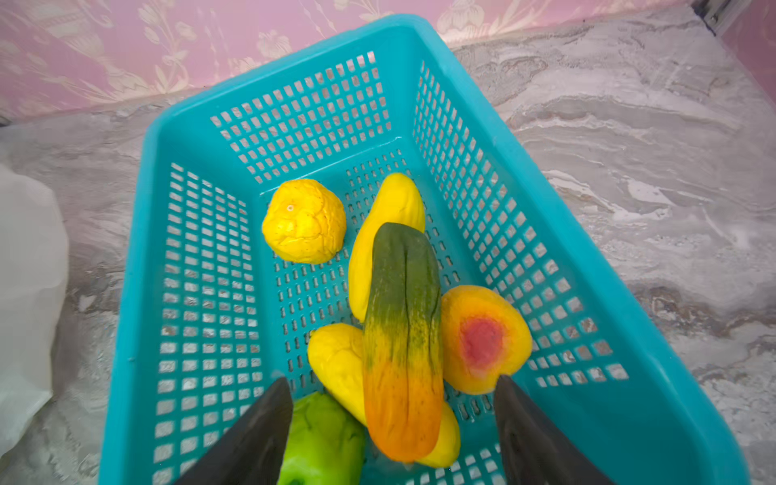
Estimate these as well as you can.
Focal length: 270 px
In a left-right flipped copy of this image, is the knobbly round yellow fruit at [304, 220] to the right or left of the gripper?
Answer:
right
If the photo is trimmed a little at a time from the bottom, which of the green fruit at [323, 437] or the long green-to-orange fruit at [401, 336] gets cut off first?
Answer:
the green fruit
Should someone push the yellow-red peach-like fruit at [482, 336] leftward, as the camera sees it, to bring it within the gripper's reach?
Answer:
yes
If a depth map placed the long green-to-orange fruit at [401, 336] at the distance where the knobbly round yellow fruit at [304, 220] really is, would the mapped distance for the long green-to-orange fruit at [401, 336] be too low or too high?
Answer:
too high
